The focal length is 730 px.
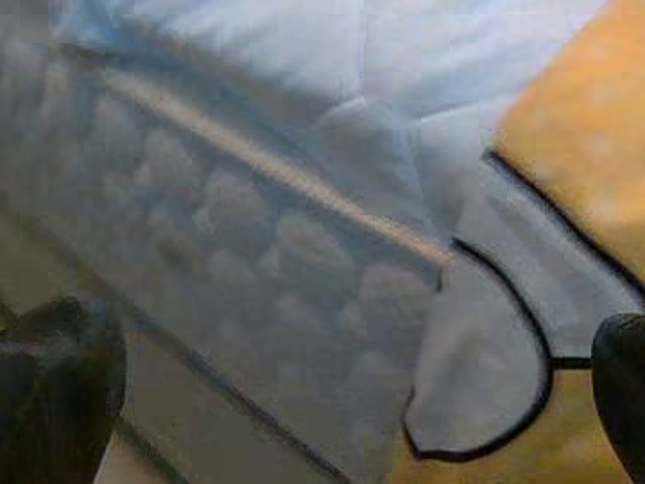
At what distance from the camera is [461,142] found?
357 mm

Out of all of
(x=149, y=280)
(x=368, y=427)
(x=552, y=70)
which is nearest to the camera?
(x=552, y=70)

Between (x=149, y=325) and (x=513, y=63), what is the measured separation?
1.346 feet

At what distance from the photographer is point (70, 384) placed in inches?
3.10

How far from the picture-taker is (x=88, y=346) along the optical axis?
0.084 m

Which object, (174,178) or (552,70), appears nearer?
(552,70)

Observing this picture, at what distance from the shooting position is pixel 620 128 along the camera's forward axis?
0.321m

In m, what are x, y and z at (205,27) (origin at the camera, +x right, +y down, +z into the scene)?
(-0.074, -0.135, 0.465)

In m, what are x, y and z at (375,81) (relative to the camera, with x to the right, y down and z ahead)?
(0.028, -0.085, 0.392)

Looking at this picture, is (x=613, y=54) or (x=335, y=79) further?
(x=335, y=79)

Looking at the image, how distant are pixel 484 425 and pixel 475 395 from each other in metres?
0.015

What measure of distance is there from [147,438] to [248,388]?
0.283 m

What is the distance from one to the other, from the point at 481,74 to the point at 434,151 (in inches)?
1.75

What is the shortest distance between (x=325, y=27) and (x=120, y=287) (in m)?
0.338

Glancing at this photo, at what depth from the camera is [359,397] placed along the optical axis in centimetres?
45.8

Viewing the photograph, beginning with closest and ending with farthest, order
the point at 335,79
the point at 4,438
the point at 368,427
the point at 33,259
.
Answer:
the point at 4,438 < the point at 335,79 < the point at 368,427 < the point at 33,259

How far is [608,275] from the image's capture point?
0.307 metres

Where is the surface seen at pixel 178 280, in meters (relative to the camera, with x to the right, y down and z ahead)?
(-0.113, 0.031, 0.571)

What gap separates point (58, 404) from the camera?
7.5 centimetres

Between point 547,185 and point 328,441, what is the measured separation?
0.858 ft

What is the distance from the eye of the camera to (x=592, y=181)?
0.315 meters

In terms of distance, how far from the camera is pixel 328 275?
438 mm

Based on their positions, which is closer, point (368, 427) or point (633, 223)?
point (633, 223)
